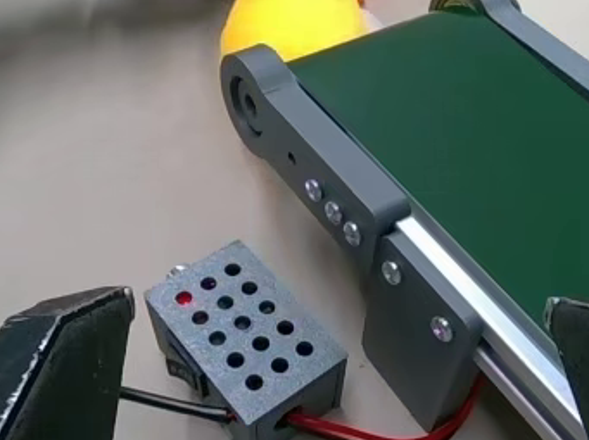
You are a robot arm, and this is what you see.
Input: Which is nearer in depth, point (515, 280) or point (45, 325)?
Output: point (45, 325)
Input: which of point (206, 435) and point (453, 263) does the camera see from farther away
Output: point (206, 435)
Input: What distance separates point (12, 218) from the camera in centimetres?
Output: 28.1 centimeters
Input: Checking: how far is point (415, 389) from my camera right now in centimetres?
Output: 22.0 centimeters
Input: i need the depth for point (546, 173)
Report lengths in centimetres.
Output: 21.2 centimeters
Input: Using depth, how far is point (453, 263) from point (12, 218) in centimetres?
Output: 18.4 centimeters
